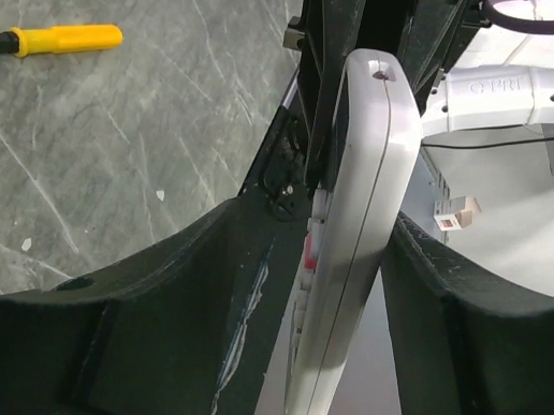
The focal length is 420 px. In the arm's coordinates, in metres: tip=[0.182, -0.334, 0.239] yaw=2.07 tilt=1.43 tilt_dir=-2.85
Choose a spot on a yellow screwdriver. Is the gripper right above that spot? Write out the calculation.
Yellow screwdriver: pixel (60, 39)
Where the gripper would land: (29, 269)
Offset right in the image ≈ -0.033 m (as if seen from straight overhead; perspective puts the point's pixel right of the landing spot)
Offset up in the image ≈ 0.154 m
Image right, in the arm's axes = (cos(yaw), sin(yaw)) = (cos(2.07), sin(2.07)) = (-0.479, 0.878)
Image up, in the arm's axes = (-sin(yaw), cos(yaw)) = (-0.878, -0.479)
Move = offset right × image right + offset up × image up = -0.033 × (-0.479, 0.878) + 0.154 × (-0.878, -0.479) = (-0.119, -0.103) m
New position = tip + move = (0.182, -0.334) + (-0.119, -0.103) = (0.063, -0.437) m
Length of the move = √((-0.119)² + (-0.103)²) = 0.157 m
Lined up (within 0.02 m)? 0.157 ≥ 0.02, so no
